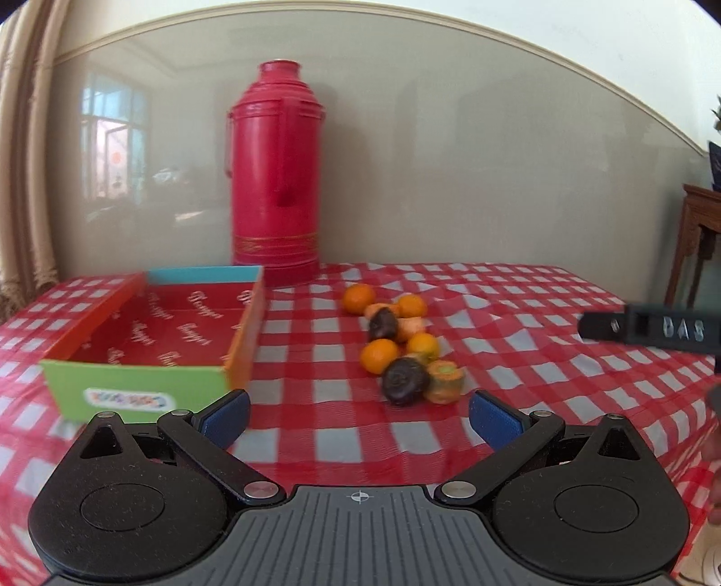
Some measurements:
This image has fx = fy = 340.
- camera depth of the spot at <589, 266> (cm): 77.0
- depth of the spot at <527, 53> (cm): 53.7
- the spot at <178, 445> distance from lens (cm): 7.3
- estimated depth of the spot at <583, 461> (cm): 6.2
